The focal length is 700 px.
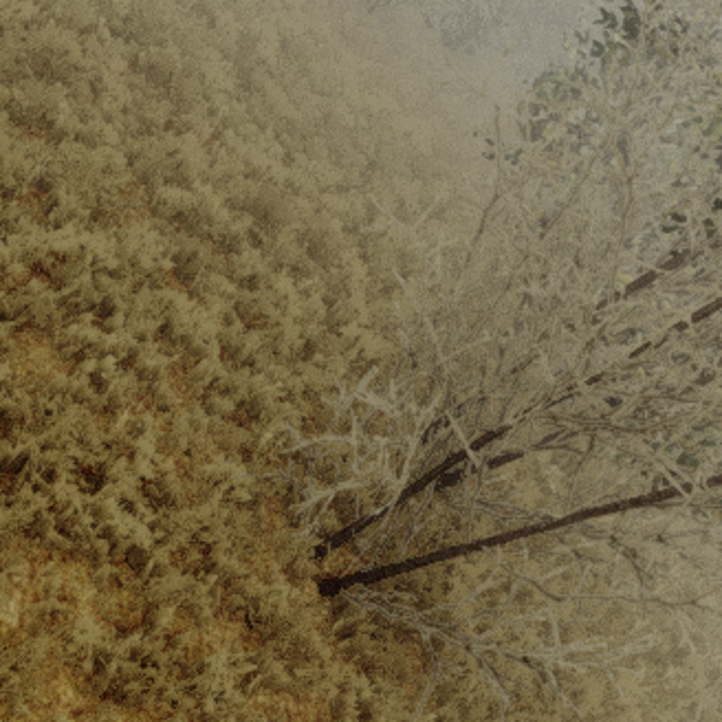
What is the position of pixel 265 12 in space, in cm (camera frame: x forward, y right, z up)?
(1402, -195, 711)

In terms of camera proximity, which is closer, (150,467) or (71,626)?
(71,626)

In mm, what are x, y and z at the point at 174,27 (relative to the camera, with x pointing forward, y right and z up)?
(10104, -2719, 4892)

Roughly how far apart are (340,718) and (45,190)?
19.3 ft

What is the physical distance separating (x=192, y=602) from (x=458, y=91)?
62.3 feet

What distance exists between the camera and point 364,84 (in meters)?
14.8

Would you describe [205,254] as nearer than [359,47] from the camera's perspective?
Yes

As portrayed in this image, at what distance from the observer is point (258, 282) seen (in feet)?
28.6

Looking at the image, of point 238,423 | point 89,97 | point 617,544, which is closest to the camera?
point 617,544

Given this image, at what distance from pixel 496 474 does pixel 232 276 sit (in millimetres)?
4394

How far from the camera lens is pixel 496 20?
78.9ft

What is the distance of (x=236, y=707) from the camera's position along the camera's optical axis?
213 inches

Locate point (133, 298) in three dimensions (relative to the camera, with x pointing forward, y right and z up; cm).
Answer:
(690, -223, 63)

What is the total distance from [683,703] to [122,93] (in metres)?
10.5

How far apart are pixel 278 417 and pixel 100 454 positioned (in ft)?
5.88

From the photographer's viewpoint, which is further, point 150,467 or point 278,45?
point 278,45

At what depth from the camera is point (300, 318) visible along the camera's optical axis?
840 centimetres

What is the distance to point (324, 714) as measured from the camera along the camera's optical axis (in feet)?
20.0

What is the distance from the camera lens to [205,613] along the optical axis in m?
5.66

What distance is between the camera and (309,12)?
16.5 m

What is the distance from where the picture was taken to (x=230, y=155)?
9.77m

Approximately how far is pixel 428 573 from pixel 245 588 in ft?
7.78

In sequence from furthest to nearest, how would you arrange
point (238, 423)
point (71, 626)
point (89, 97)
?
point (89, 97) > point (238, 423) > point (71, 626)
